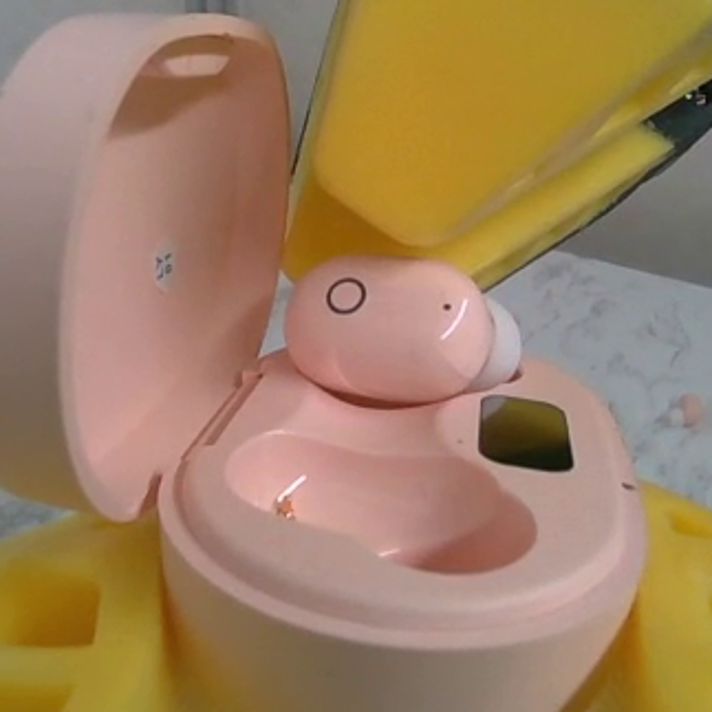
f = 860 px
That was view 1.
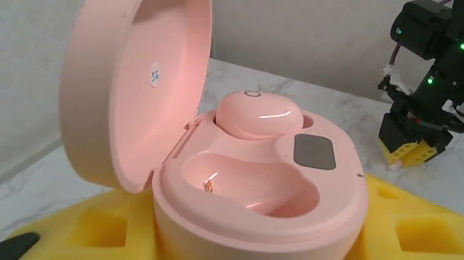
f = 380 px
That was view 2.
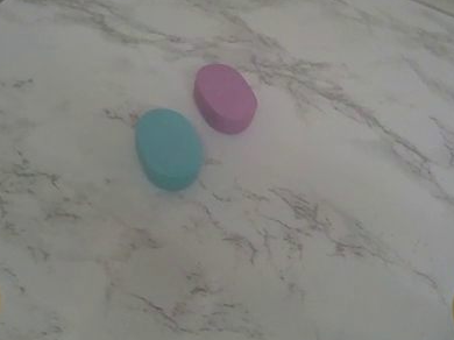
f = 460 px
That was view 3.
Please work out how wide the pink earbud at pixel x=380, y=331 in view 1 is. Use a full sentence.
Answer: A grasp on the pink earbud at pixel x=380, y=331 in view 1 requires a jaw opening of about 1.5 centimetres.
